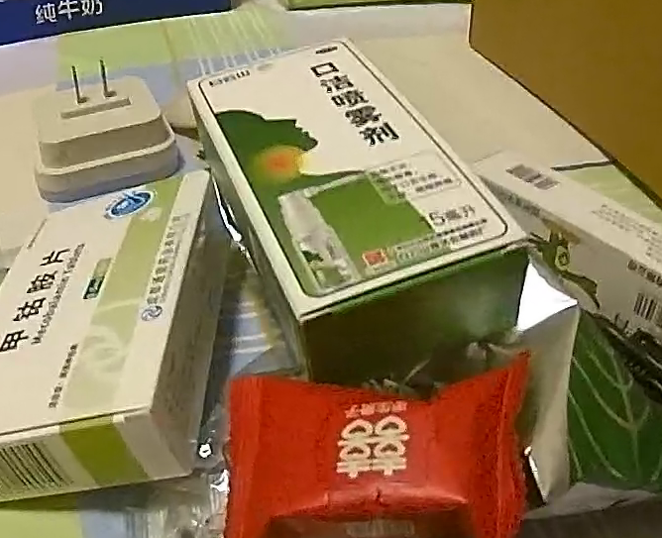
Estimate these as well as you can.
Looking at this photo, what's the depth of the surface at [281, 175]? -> 18.6 centimetres
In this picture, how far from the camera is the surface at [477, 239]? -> 16.3 centimetres
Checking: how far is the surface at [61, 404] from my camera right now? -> 16.9 centimetres
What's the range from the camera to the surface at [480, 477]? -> 13.3 centimetres
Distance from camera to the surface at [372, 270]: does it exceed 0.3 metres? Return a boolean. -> false
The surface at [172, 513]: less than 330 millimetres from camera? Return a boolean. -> true
